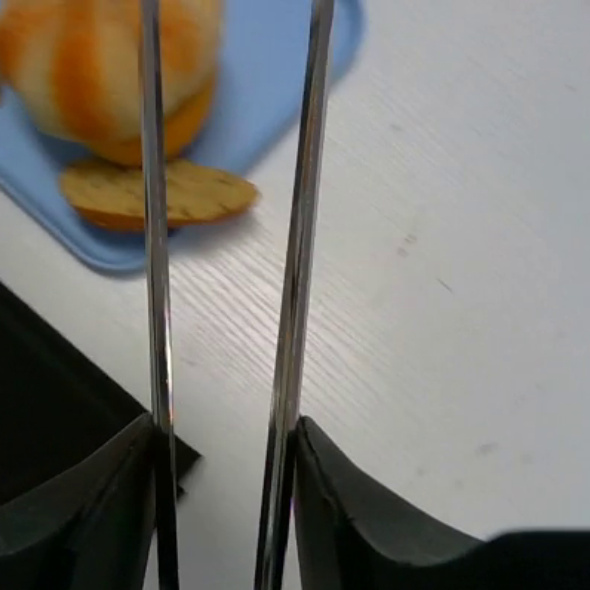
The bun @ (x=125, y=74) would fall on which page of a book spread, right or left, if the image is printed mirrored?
right
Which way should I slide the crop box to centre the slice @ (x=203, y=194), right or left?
left
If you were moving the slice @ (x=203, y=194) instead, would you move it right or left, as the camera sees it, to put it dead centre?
right
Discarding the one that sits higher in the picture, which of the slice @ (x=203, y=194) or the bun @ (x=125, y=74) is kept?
the slice
